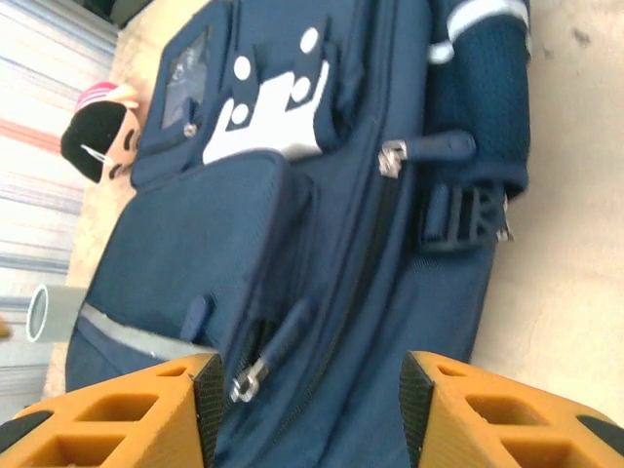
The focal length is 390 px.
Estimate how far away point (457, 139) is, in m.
0.170
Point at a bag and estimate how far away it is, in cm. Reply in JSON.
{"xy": [330, 165], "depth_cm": 19.7}
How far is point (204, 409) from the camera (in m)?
0.080
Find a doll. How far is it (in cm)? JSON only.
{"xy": [100, 136], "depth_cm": 51.0}
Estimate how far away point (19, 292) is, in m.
0.665
